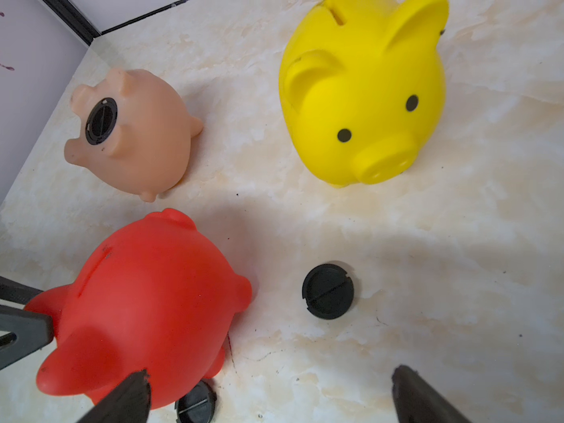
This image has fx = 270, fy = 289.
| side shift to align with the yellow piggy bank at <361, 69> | 0.047 m right. |
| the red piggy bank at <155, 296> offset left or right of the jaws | 0.064 m left. |
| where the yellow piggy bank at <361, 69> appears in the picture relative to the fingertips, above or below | Above. |
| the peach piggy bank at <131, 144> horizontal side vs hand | Left. |
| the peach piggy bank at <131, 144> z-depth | 0.237 m. |
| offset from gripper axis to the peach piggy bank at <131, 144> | 0.123 m left, 0.046 m up. |
